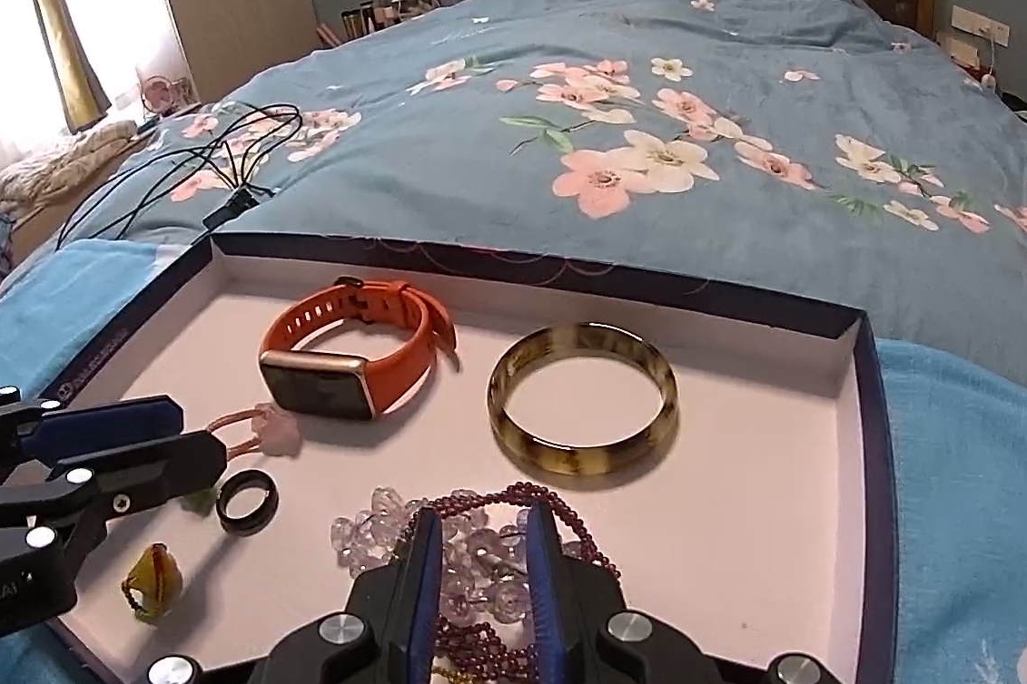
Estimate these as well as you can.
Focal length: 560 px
Q1. The orange watch near x=308, y=384 — how wide is it in reality?
A1. 2.7 inches

Q2. Could you estimate how far the orange watch near x=308, y=384 is from the camera?
A2. 7.2 inches

